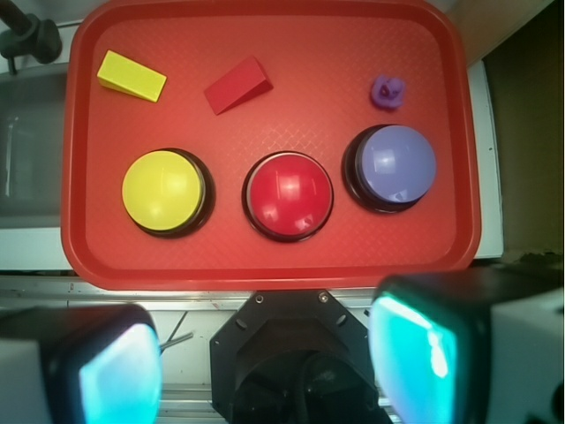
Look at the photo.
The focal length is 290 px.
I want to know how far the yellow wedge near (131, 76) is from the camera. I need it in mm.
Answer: 277 millimeters
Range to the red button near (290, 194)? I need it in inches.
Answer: 10.2 inches
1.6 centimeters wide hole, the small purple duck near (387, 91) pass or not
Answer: No
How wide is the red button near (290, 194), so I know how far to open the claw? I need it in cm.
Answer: 8.2 centimeters
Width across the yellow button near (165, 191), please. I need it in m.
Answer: 0.073 meters
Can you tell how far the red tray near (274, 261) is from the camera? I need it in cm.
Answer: 28.8 centimeters
